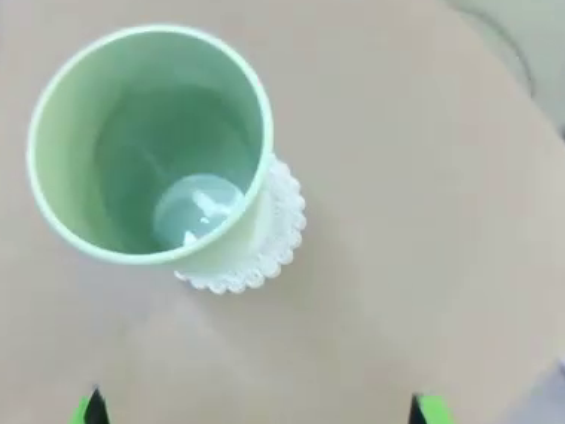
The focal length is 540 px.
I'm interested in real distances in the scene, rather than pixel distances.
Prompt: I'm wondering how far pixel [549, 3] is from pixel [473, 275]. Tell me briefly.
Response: About 1421 mm apart.

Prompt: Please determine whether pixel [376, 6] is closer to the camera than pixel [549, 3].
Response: yes

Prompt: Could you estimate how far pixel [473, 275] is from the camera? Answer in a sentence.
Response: I'd estimate 331 mm.

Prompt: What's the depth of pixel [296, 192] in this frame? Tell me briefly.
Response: Around 339 mm.

